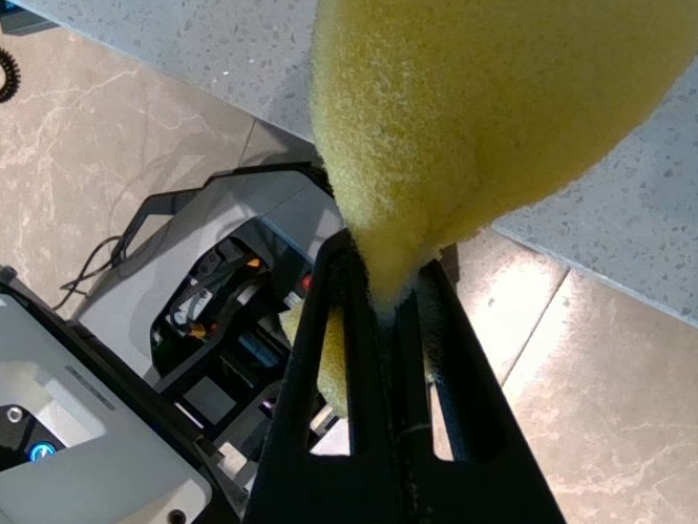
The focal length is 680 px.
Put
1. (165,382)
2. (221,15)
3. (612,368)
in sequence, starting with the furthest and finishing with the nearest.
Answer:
1. (612,368)
2. (165,382)
3. (221,15)

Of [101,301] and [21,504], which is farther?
[101,301]

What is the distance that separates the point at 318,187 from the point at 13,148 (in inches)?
33.97

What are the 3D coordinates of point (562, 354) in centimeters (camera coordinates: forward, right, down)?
(128.3, 39.6, 17.4)

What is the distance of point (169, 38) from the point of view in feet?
1.164

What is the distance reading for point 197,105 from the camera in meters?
1.362

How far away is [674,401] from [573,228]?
108.1cm

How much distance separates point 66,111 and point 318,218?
0.739 meters

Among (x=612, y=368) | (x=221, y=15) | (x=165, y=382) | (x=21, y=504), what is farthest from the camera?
(x=612, y=368)

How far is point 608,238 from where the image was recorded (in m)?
0.307

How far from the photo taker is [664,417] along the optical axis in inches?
49.16

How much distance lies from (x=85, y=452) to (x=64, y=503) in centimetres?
6.4

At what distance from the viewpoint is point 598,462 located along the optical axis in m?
1.297

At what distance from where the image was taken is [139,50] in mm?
361

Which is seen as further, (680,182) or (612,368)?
(612,368)

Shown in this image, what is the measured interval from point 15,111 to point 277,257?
808 mm

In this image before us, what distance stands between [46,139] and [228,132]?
1.480 feet

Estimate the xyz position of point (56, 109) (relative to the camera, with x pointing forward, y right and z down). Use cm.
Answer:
(146.1, -64.8, -33.5)

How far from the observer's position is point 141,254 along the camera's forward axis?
3.915 ft

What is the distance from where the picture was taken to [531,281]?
1.253 m

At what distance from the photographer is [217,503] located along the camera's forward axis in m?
0.443

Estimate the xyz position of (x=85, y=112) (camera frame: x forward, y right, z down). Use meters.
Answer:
(1.443, -0.574, -0.323)

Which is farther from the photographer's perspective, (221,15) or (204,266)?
(204,266)
